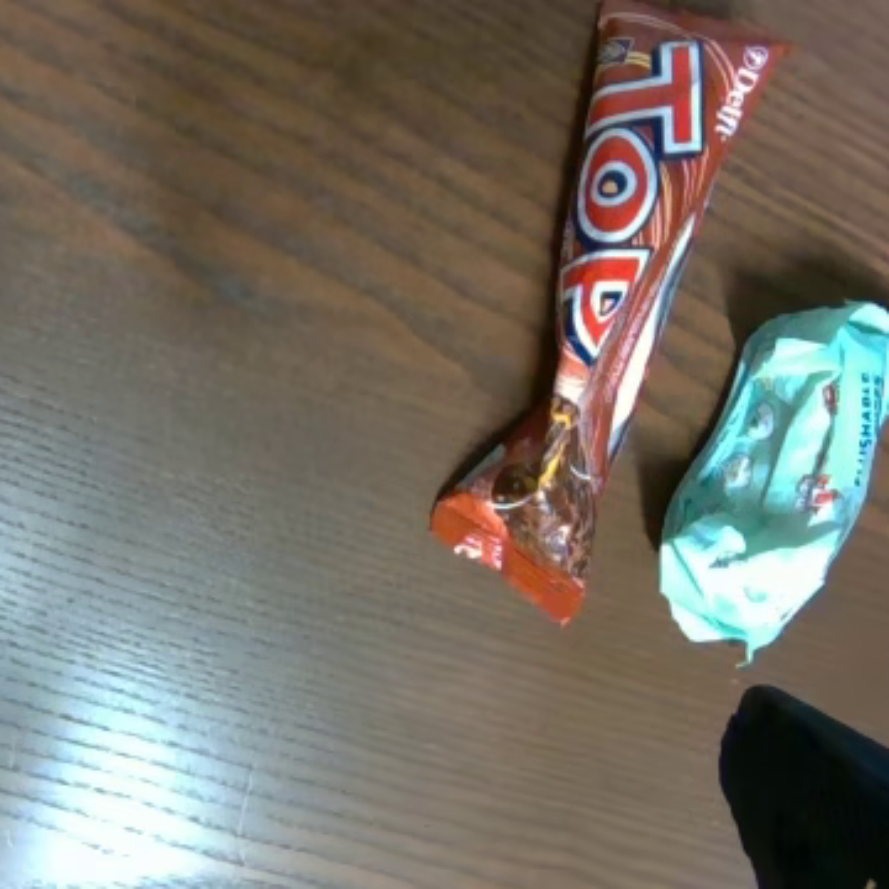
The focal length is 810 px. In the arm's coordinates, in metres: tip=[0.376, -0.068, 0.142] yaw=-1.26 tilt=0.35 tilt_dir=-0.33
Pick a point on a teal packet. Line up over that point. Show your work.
Teal packet: pixel (764, 509)
Going straight down, the gripper lands at: (227, 470)
Error right in the picture ≈ 0.159 m
Error up in the picture ≈ -0.010 m
Picture right, in the arm's axes = (cos(yaw), sin(yaw)) = (cos(-1.26), sin(-1.26)) = (0.306, -0.952)
Picture up, in the arm's axes = (-sin(yaw), cos(yaw)) = (0.952, 0.306)
Move = error right × picture right + error up × picture up = 0.159 × (0.306, -0.952) + (-0.010) × (0.952, 0.306) = (0.039, -0.154) m
New position = tip + move = (0.376, -0.068) + (0.039, -0.154) = (0.415, -0.222) m
Length of the move = √(0.039² + (-0.154)²) = 0.159 m
Lined up before moving (within 0.02 m)? 0.159 ≥ 0.02, so no
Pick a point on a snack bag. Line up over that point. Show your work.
Snack bag: pixel (682, 65)
Going straight down, the gripper lands at: (227, 470)
Error right in the picture ≈ 0.121 m
Error up in the picture ≈ 0.115 m
Picture right, in the arm's axes = (cos(yaw), sin(yaw)) = (cos(-1.26), sin(-1.26)) = (0.306, -0.952)
Picture up, in the arm's axes = (-sin(yaw), cos(yaw)) = (0.952, 0.306)
Move = error right × picture right + error up × picture up = 0.121 × (0.306, -0.952) + 0.115 × (0.952, 0.306) = (0.147, -0.080) m
New position = tip + move = (0.376, -0.068) + (0.147, -0.080) = (0.523, -0.148) m
Length of the move = √(0.147² + (-0.080)²) = 0.167 m
Lined up before moving (within 0.02 m)? 0.167 ≥ 0.02, so no
